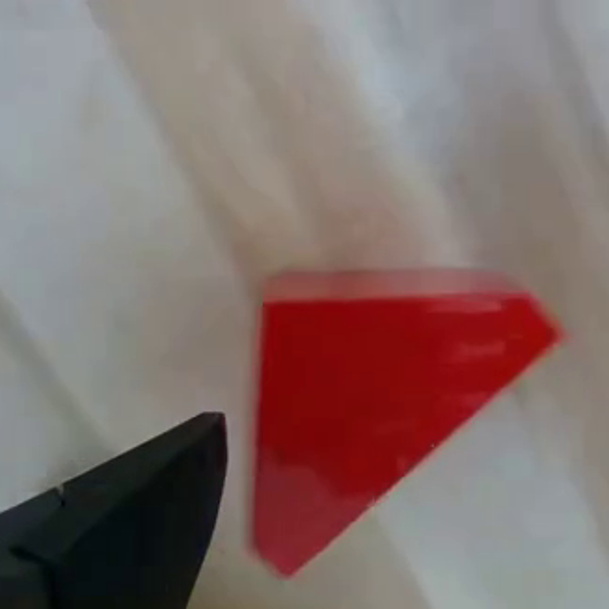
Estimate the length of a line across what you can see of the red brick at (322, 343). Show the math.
Physical size ≈ 4.7 cm
Endpoints: (268, 282), (424, 457)
Size in the image = sqrt((424 - 268)^2 + (457 - 282)^2) = 234 px
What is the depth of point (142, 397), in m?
0.127
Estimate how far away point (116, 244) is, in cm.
11.9
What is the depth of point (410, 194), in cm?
12.2
